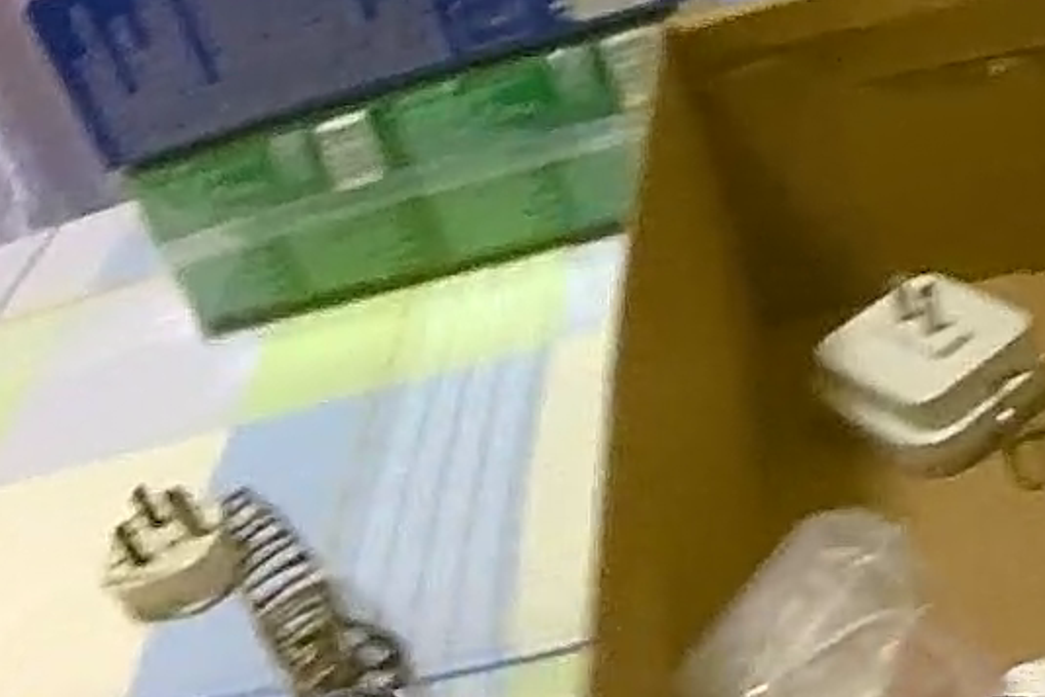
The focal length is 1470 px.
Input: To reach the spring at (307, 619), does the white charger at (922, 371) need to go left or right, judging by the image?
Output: left
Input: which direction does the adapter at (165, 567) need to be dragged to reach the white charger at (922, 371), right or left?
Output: right
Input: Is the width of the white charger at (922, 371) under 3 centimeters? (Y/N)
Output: N
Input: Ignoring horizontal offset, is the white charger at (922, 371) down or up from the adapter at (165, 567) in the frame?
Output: up
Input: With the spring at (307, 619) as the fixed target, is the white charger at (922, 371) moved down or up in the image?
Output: down
